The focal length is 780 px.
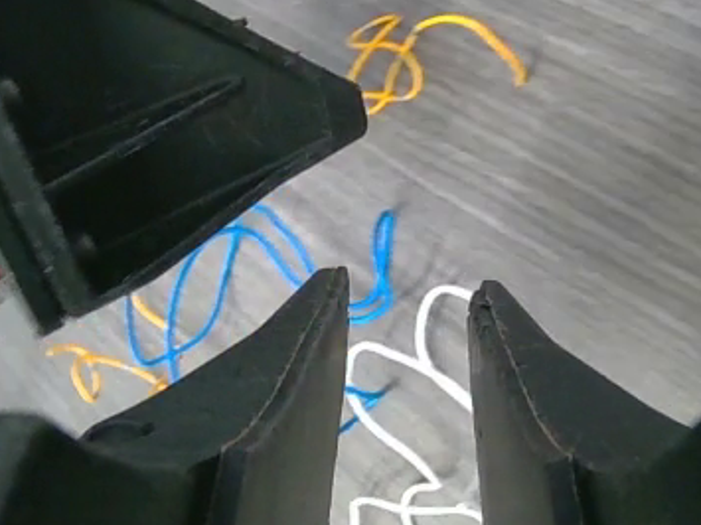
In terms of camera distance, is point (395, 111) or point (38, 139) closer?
point (38, 139)

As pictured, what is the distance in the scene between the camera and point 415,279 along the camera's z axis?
0.740 ft

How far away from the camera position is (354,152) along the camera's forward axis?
23.5 cm

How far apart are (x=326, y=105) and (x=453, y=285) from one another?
0.236 feet

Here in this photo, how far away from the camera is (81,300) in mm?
135

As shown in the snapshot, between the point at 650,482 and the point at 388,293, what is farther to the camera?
the point at 388,293

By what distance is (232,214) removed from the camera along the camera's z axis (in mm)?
160

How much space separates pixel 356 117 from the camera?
0.176 metres

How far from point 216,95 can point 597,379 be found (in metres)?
0.095

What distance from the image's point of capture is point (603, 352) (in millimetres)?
191

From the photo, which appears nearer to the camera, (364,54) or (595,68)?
(595,68)

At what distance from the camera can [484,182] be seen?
0.678 ft

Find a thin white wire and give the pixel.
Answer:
[413,364]

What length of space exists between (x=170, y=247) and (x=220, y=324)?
0.136 metres

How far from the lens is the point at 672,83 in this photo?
171mm

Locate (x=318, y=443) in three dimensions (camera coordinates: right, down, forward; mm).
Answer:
(-4, 24, 108)

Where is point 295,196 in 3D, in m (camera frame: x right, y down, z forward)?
(-0.018, -0.022, 0.253)

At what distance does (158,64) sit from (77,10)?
1.7 centimetres
